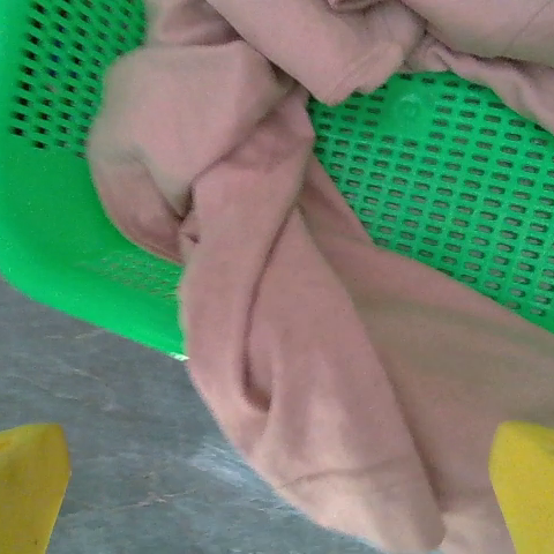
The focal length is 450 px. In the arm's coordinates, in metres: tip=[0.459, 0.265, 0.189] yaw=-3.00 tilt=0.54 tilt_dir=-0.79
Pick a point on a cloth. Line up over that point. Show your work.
Cloth: pixel (361, 377)
Spot straight below the gripper: (329, 383)
Error right in the picture ≈ 0.009 m
Error up in the picture ≈ 0.003 m
Picture right, in the arm's axes = (cos(yaw), sin(yaw)) = (cos(-3.00), sin(-3.00)) = (-0.990, -0.141)
Picture up, in the arm's axes = (-sin(yaw), cos(yaw)) = (0.141, -0.990)
Move = error right × picture right + error up × picture up = 0.009 × (-0.990, -0.141) + 0.003 × (0.141, -0.990) = (-0.008, -0.004) m
New position = tip + move = (0.459, 0.265) + (-0.008, -0.004) = (0.451, 0.261) m
Length of the move = √((-0.008)² + (-0.004)²) = 0.009 m
Lined up already (within 0.02 m)? 0.009 < 0.02, so yes
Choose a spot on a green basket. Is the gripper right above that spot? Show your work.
Green basket: pixel (459, 185)
Spot straight below the gripper: (329, 383)
Error right in the picture ≈ 0.041 m
Error up in the picture ≈ 0.076 m
Picture right, in the arm's axes = (cos(yaw), sin(yaw)) = (cos(-3.00), sin(-3.00)) = (-0.990, -0.141)
Picture up, in the arm's axes = (-sin(yaw), cos(yaw)) = (0.141, -0.990)
Move = error right × picture right + error up × picture up = 0.041 × (-0.990, -0.141) + 0.076 × (0.141, -0.990) = (-0.030, -0.081) m
New position = tip + move = (0.459, 0.265) + (-0.030, -0.081) = (0.429, 0.184) m
Length of the move = √((-0.030)² + (-0.081)²) = 0.086 m
Lined up (within 0.02 m)? 0.086 ≥ 0.02, so no
